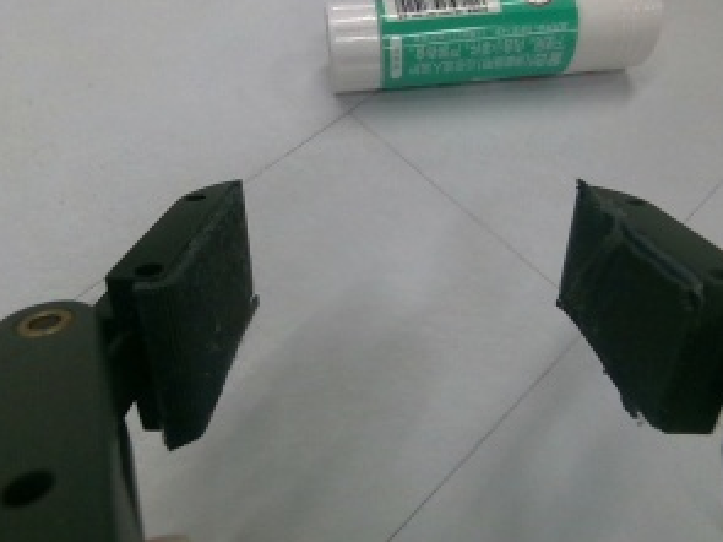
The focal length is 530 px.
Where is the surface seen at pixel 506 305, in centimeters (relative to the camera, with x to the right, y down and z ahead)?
(3.7, 0.9, 13.4)

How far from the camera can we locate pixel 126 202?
148 mm

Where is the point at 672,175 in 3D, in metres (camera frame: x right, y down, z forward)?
(0.090, -0.028, 0.151)

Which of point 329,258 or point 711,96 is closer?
point 329,258

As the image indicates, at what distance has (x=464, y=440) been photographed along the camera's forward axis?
0.12 metres

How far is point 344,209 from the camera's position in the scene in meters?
0.15

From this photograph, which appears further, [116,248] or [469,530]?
[116,248]

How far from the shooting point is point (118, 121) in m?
0.16

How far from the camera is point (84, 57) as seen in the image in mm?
174

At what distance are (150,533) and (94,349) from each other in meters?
0.06

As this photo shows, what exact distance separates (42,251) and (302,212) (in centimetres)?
6.9

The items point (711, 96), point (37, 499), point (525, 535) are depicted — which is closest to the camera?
point (37, 499)

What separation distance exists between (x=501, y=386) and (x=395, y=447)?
0.094 ft

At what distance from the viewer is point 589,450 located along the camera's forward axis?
0.12 m

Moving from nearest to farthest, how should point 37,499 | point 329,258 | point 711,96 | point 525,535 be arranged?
1. point 37,499
2. point 525,535
3. point 329,258
4. point 711,96

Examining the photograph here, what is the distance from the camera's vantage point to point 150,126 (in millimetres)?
161

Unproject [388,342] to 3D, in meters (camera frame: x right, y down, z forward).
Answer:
(0.007, 0.017, 0.129)

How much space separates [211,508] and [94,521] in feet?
0.24

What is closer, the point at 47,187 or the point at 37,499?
the point at 37,499

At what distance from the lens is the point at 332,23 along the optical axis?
148 mm

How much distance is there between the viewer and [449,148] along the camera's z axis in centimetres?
15.6

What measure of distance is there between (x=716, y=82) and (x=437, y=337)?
0.421 feet

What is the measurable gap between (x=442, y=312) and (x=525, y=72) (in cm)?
8.0
